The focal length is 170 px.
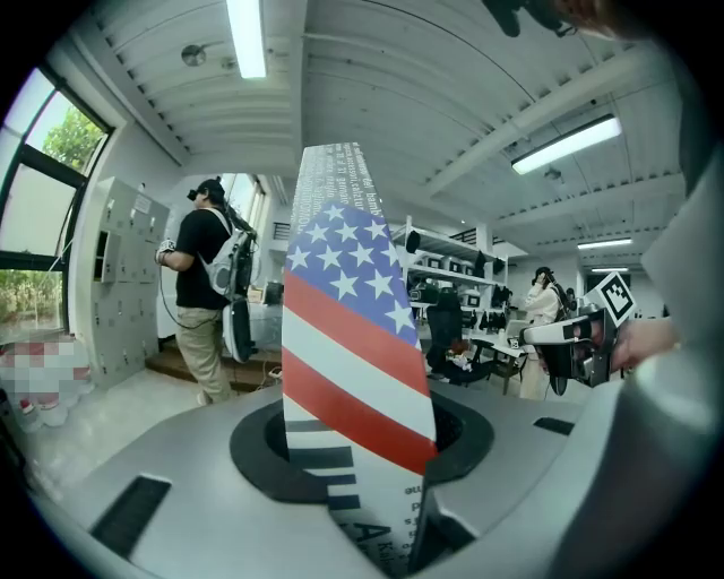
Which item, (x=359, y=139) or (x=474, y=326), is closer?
(x=359, y=139)

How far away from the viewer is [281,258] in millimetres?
7889

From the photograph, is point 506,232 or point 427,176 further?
point 506,232

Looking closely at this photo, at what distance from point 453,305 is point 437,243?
2.835 ft

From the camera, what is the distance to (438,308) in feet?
6.053

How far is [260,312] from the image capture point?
4.092 m

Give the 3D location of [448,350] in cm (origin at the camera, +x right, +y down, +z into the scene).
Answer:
(91.8, 61.7, 164.0)

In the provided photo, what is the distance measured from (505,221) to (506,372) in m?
3.036

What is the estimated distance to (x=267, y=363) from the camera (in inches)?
67.82

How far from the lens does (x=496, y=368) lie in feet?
5.424

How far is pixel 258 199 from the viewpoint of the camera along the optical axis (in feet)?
19.134

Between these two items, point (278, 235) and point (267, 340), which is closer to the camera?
point (267, 340)

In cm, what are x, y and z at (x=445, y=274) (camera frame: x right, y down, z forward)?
(103.8, -21.5, 199.2)

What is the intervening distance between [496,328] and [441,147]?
269.9cm

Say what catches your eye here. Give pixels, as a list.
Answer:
- book (351,338)

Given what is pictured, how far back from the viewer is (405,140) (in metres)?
1.621

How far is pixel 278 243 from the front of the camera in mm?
7503

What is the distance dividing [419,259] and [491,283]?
1242mm
